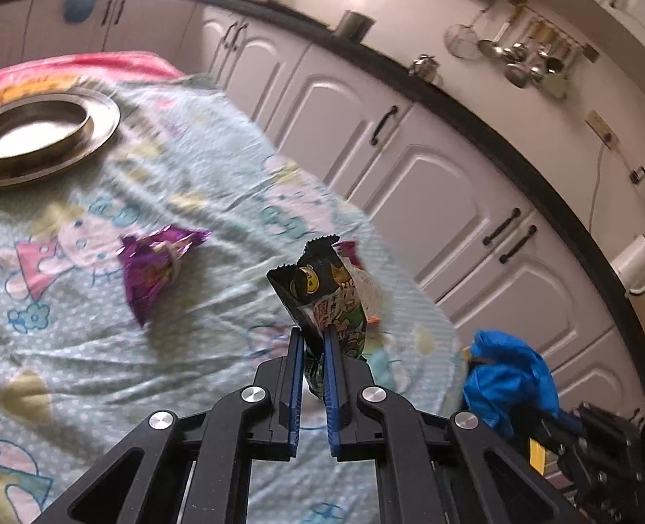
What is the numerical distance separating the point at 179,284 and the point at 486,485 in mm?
187

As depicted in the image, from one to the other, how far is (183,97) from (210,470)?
0.429m

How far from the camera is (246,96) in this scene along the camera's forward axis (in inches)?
38.27

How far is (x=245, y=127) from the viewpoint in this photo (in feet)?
1.168

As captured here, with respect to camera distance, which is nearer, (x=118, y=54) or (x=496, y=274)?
(x=118, y=54)

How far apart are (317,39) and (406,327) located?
87.6cm

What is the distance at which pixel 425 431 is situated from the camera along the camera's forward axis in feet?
0.223

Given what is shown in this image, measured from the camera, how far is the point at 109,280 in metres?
0.148

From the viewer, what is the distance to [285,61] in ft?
2.704

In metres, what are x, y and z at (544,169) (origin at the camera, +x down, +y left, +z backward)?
(-0.377, -0.901, -0.905)

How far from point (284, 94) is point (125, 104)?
0.737 metres

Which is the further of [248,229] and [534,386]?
[248,229]

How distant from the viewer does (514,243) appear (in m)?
0.613

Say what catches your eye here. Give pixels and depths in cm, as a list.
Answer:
- crumpled purple wrapper (157, 270): 15.0 cm
- cartoon-print cloth (94, 361): 11.4 cm

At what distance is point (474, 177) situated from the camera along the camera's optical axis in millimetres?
631

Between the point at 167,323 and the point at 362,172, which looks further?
the point at 362,172

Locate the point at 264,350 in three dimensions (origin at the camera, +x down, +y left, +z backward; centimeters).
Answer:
(5.5, 3.6, -17.8)

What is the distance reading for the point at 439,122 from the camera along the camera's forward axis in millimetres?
636
